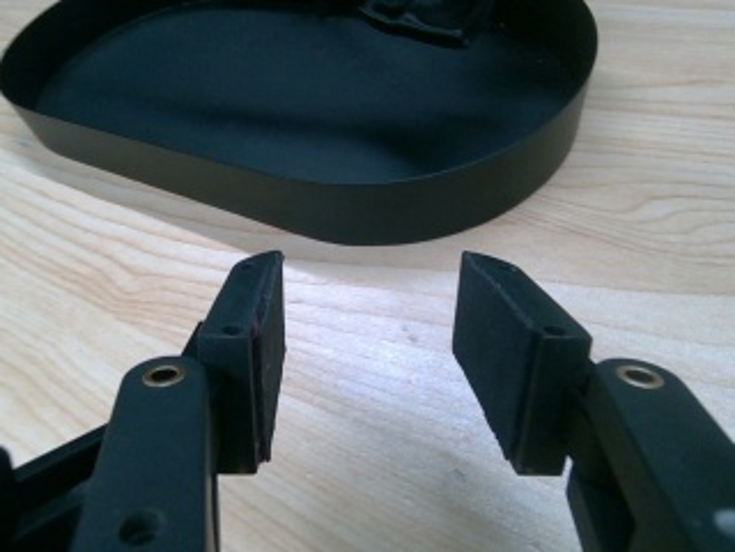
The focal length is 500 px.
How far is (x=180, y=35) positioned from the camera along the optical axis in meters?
0.291

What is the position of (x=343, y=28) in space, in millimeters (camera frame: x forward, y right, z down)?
(265, -13, -132)

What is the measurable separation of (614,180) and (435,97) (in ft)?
0.266

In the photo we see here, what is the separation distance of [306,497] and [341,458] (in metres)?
0.013

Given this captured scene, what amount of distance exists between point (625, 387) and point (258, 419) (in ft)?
0.172

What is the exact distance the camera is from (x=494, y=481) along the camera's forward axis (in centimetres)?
12.7

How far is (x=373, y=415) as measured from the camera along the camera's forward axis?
0.462 feet

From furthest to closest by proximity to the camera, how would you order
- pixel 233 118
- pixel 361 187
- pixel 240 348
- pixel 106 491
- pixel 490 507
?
pixel 233 118, pixel 361 187, pixel 490 507, pixel 240 348, pixel 106 491

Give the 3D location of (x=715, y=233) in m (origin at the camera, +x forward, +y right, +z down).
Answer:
(0.162, 0.107, -0.013)

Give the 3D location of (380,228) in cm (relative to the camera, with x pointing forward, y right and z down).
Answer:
(16.8, 0.4, -1.6)

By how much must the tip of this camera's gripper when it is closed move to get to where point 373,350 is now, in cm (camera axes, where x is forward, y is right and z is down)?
(4.0, 0.1, 1.6)

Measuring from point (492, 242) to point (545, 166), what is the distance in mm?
32

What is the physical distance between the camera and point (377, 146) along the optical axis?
0.206 meters

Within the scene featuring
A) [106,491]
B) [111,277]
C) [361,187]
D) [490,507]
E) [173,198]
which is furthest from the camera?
[173,198]

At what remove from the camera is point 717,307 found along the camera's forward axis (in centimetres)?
14.8

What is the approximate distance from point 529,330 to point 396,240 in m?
0.099

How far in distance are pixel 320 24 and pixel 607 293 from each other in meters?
0.209

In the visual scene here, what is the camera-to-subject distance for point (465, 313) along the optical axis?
0.344ft

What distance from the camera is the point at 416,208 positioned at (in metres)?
0.160

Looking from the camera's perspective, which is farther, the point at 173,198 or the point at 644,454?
the point at 173,198

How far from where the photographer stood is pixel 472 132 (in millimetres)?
202

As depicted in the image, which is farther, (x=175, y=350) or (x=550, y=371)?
(x=175, y=350)

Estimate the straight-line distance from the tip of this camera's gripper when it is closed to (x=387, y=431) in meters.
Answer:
0.044

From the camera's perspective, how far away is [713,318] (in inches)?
5.75

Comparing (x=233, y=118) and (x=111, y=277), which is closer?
(x=111, y=277)

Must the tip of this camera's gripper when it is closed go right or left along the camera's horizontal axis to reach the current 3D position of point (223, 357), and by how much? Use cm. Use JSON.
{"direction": "left", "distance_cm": 2.1}

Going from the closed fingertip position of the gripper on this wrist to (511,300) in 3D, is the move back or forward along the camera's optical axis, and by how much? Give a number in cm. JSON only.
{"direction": "back", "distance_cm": 2.8}
